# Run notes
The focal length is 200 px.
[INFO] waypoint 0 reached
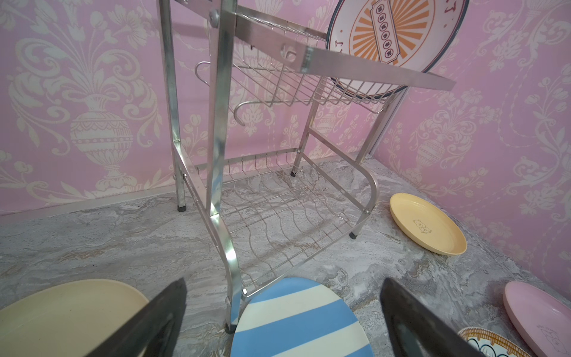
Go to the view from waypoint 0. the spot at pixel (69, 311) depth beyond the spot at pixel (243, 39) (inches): 4.5
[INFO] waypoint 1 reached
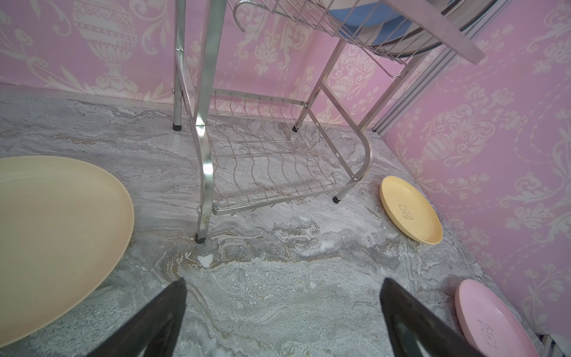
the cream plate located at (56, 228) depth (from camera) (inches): 9.4
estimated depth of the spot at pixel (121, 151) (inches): 13.2
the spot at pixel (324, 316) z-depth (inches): 12.4
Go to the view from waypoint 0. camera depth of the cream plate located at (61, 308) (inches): 9.5
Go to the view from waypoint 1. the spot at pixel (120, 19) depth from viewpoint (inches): 13.0
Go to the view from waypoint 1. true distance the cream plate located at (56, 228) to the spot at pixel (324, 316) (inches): 14.8
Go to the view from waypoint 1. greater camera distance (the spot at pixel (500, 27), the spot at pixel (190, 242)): spot at pixel (500, 27)
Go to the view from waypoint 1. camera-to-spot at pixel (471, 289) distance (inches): 18.3
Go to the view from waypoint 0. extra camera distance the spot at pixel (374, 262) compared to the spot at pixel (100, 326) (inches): 7.4
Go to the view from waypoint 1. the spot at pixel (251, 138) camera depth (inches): 19.3
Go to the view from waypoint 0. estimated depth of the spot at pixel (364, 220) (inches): 16.5
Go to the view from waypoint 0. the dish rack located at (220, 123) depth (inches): 6.6
